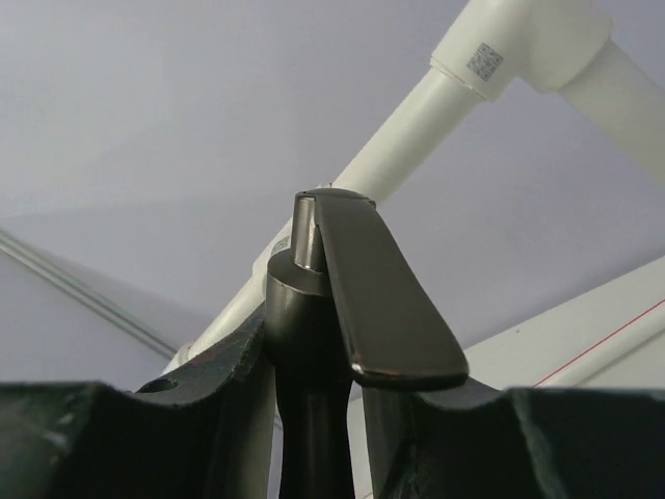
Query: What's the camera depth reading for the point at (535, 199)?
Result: Approx. 50.8 cm.
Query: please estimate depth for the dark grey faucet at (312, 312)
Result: Approx. 10.6 cm.
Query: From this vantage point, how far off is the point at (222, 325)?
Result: Approx. 22.5 cm.
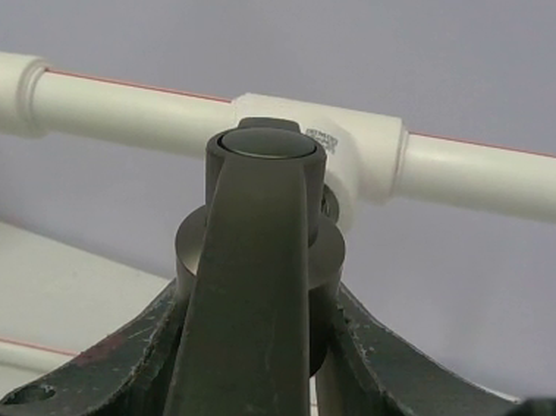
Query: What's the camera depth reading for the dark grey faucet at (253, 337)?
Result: Approx. 8.9 cm.
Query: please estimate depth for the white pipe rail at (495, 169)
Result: Approx. 20.6 cm.
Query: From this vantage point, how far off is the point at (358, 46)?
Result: Approx. 55.1 cm.
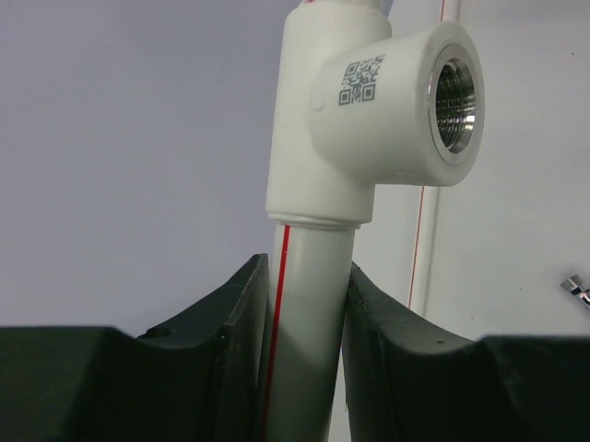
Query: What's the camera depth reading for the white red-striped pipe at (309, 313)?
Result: Approx. 10.8 cm.
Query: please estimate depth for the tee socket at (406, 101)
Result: Approx. 8.0 cm.
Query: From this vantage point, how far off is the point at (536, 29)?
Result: Approx. 41.4 cm.
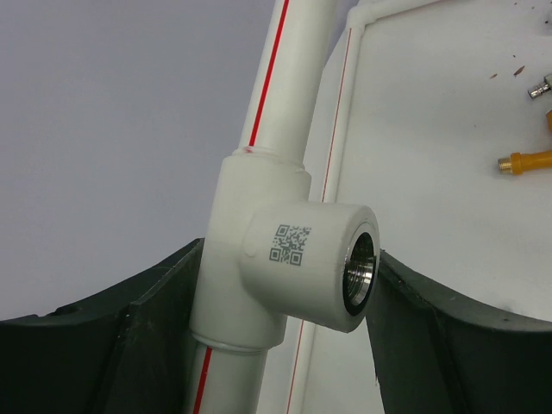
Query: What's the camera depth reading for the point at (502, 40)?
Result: Approx. 45.2 cm.
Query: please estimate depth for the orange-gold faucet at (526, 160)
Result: Approx. 38.6 cm.
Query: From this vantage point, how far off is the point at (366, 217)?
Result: Approx. 10.2 cm.
